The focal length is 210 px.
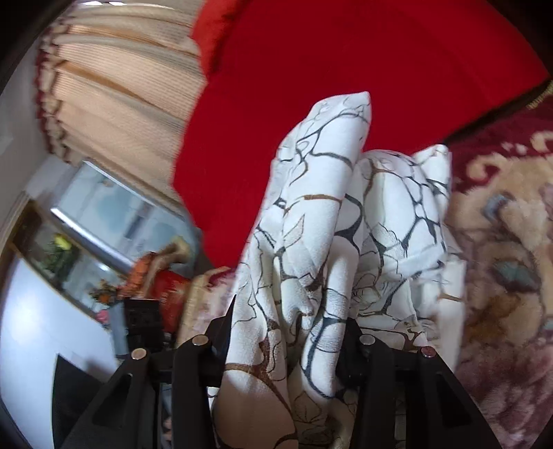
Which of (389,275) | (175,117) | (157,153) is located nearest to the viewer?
(389,275)

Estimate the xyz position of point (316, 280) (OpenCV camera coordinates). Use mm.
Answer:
(16, 17, 89)

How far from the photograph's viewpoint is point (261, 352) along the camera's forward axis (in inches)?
2.98

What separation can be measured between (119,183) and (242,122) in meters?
1.253

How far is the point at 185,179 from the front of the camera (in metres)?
0.818

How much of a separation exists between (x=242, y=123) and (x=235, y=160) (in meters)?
0.111

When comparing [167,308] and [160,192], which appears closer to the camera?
[167,308]

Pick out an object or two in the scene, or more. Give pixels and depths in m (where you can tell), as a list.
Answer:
- glass-fronted cabinet (104, 214)
- garment (321, 193): 0.094 m

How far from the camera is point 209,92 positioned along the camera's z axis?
1.579 feet

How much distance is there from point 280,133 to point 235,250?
45.3 cm

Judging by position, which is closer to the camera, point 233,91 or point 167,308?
point 233,91

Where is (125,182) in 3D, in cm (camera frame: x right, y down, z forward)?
(-110.1, -42.8, 116.5)

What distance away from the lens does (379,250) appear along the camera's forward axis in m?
0.122

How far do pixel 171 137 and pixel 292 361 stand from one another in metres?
1.147

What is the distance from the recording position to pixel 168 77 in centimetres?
60.7

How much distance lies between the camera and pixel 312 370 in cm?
7.7

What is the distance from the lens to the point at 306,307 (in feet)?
0.285

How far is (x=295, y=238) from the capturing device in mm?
94
